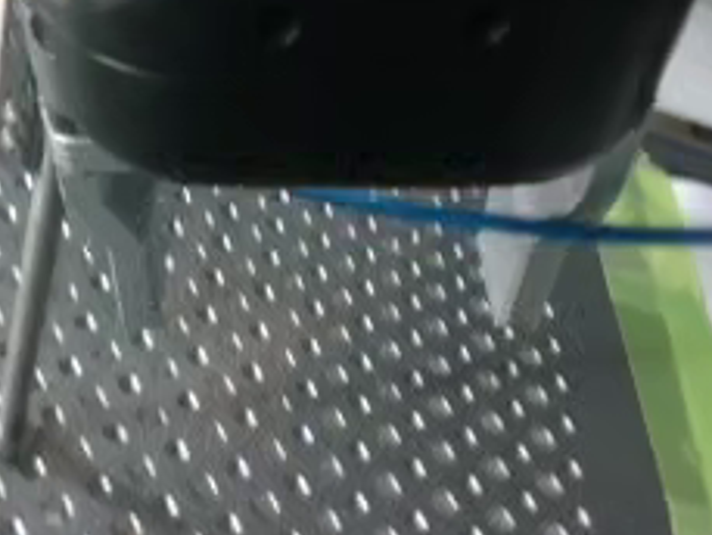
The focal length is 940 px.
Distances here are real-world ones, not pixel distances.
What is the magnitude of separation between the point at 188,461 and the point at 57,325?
0.066 m

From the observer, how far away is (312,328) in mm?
351

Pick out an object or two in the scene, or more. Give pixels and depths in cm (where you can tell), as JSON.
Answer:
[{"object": "cable", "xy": [387, 206]}, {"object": "upright post", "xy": [29, 287], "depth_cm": 23.0}]

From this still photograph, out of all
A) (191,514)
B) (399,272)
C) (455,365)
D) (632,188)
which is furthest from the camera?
(632,188)

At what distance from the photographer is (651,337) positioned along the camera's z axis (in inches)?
16.60

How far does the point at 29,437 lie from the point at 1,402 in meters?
0.019

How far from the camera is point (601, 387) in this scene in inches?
15.26

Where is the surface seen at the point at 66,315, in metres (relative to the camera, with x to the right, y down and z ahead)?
(-0.098, 0.016, 0.314)

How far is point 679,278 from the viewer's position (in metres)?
0.459

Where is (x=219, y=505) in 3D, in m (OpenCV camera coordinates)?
(-0.042, 0.072, 0.285)

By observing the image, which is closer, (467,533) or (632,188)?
(467,533)

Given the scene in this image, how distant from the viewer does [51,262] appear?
226 mm

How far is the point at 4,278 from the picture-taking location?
318mm

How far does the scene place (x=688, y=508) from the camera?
0.357m

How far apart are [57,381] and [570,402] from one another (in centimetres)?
19.4

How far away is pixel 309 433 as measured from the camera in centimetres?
31.8

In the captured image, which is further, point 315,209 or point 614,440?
point 315,209

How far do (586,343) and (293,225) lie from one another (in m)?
0.130
